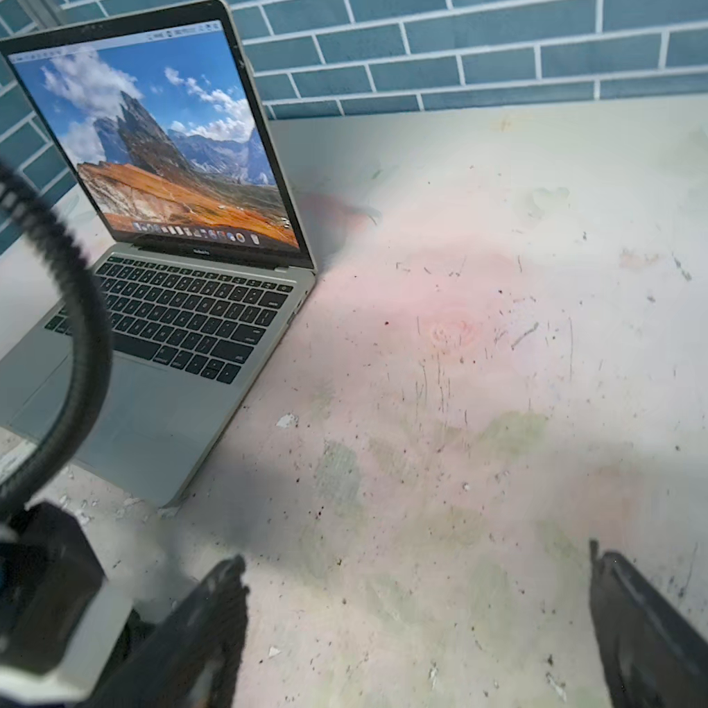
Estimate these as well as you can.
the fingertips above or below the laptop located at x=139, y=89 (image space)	below
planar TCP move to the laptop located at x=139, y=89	22.5 cm left, 6.6 cm up
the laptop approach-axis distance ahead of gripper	35.6 cm
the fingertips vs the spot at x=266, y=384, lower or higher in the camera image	lower
